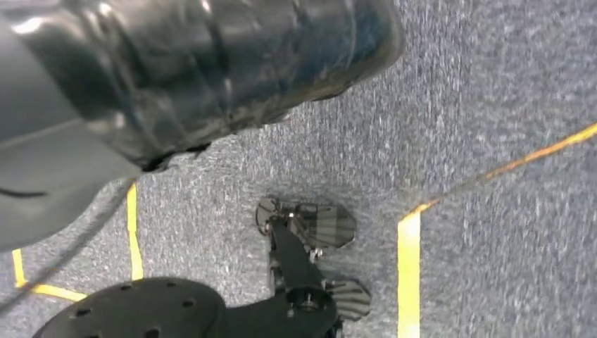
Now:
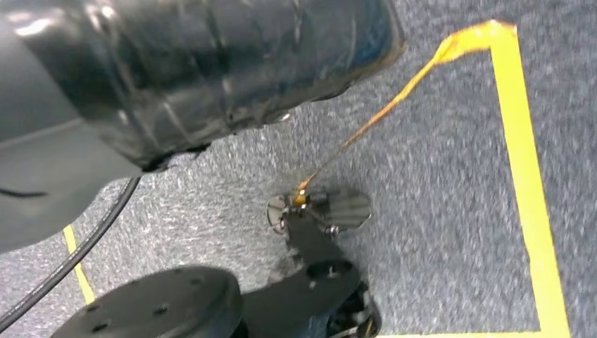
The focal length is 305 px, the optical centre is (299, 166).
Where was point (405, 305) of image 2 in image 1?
out of view
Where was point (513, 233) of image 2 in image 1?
out of view
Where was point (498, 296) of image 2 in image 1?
out of view
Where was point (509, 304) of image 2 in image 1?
out of view
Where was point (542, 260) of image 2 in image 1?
out of view
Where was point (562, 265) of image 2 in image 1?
out of view
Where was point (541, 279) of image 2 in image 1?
out of view
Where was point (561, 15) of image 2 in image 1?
out of view
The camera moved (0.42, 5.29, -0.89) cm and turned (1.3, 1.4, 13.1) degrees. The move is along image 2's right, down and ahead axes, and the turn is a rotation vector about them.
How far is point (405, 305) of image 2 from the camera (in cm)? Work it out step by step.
Same point in image 1: out of view, so can't triangulate
Depth by eye ≈ 25.5 cm
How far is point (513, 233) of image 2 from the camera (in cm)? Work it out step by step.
Same point in image 1: out of view, so can't triangulate
Depth by eye ≈ 22.5 cm
